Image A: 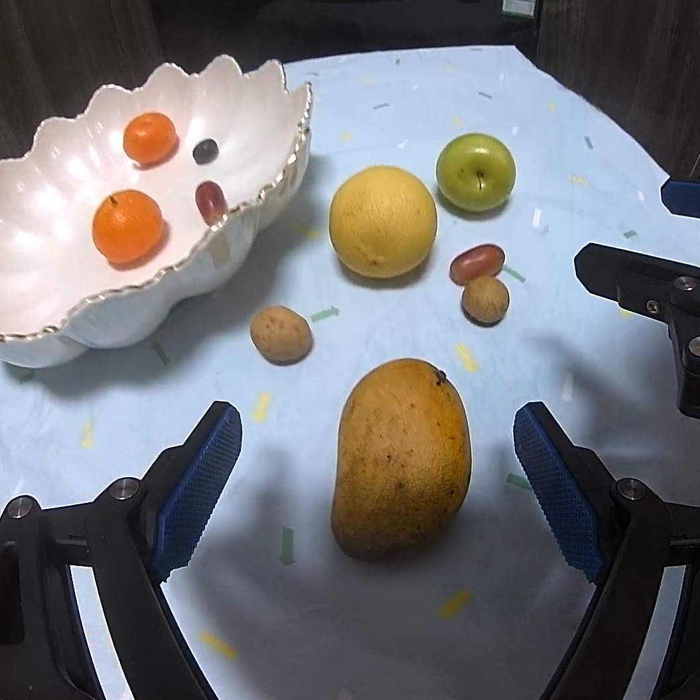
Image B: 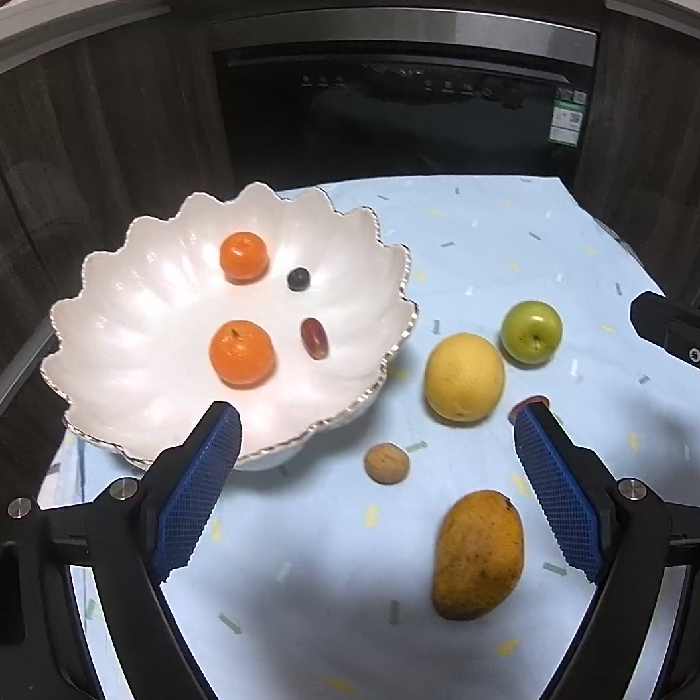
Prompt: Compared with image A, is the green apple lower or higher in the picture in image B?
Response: lower

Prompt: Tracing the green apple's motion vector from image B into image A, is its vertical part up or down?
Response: up

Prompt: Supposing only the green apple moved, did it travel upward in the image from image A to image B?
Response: no

